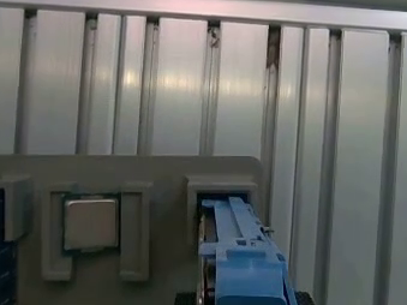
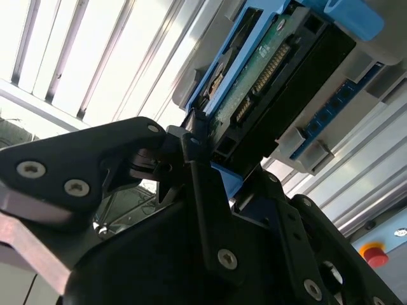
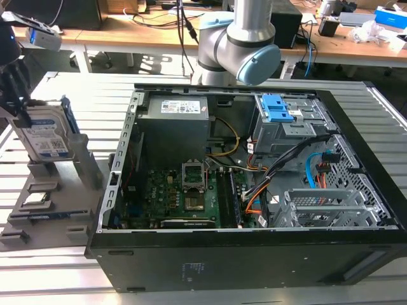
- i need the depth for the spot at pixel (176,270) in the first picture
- The spot at pixel (176,270) in the first picture sits about 11.8 inches away.
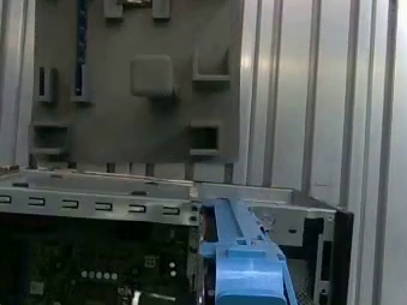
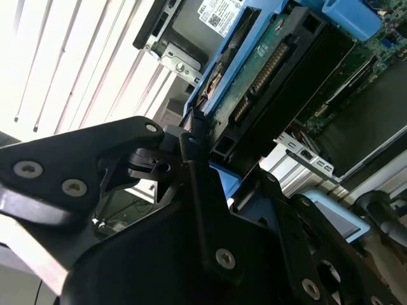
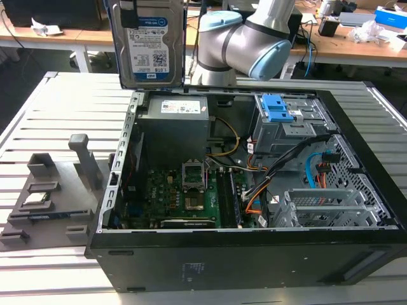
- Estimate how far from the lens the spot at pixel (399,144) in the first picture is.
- About 12.2 inches from the camera.
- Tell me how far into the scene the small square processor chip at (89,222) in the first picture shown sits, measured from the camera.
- Looks like 11.4 inches.
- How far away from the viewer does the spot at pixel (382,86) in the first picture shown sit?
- The spot at pixel (382,86) in the first picture shown sits about 12.2 inches away.
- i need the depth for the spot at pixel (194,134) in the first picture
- It's about 12.1 inches away.
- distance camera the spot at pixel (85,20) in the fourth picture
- Somewhere near 18.5 inches.
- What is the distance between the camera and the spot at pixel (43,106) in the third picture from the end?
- I'd say 18.6 inches.
